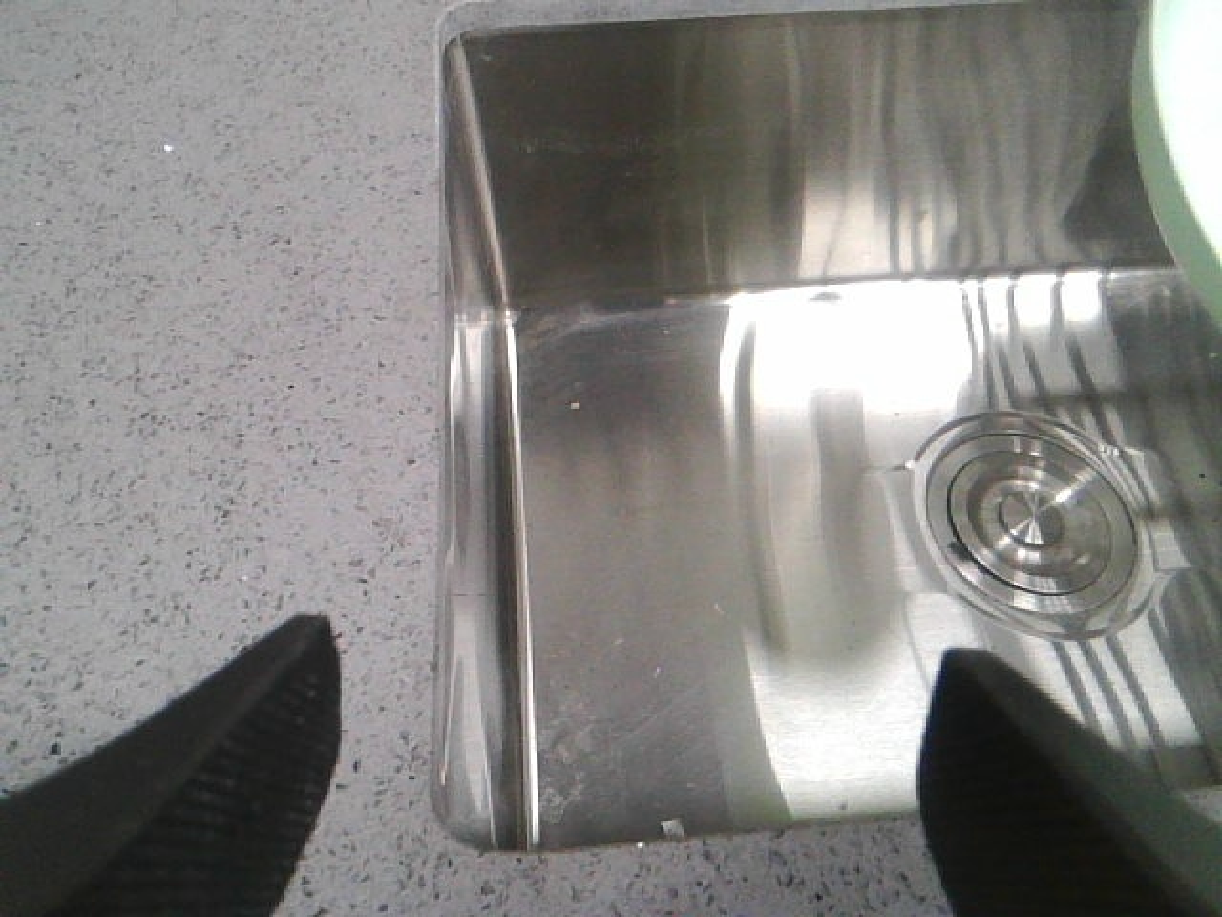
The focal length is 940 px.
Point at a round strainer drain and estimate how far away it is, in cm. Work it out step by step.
Location: (1033, 530)
Edge pixels: (993, 415), (1067, 638)
Size in pixels = √((1067 - 993)² + (638 - 415)²) = 235 px
True size ≈ 12.8 cm
Distance = focal length · true size / size in pixels = 940 · 12.8 / 235 = 51.2 cm
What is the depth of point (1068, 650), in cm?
47.1
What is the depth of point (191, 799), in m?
0.08
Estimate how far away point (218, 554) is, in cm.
27.4
